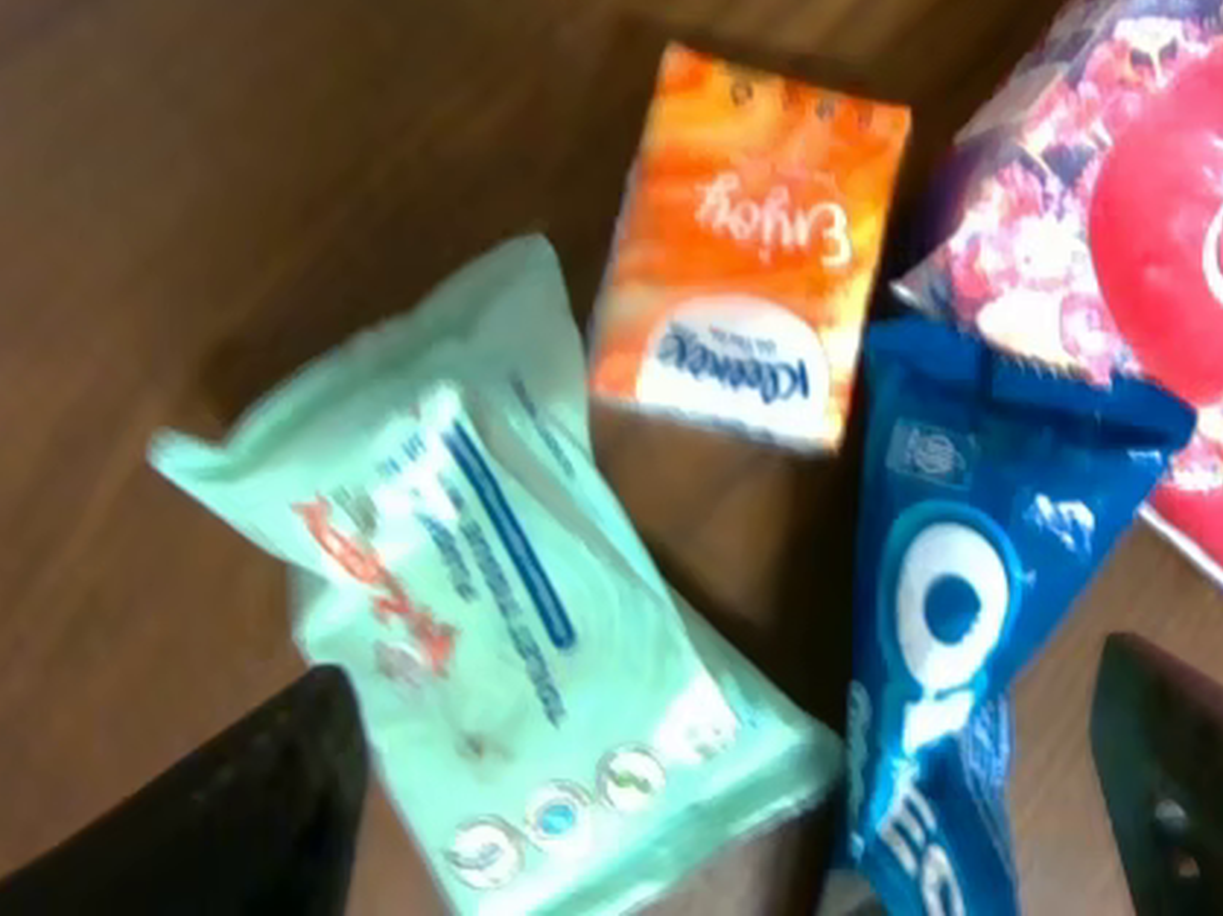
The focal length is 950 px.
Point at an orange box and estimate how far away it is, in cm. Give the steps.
Pixel: (766, 161)
Edges: (706, 422), (789, 79)
Size in the image = √((789 − 706)² + (422 − 79)²) = 353 px
True size ≈ 7.2 cm
Depth = focal length × true size / size in the image = 950 × 7.2 / 353 = 19.4 cm
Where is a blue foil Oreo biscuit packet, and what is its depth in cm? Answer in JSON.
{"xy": [1020, 453], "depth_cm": 17.9}
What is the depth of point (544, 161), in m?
0.22
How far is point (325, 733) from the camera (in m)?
0.09
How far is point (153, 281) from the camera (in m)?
0.20
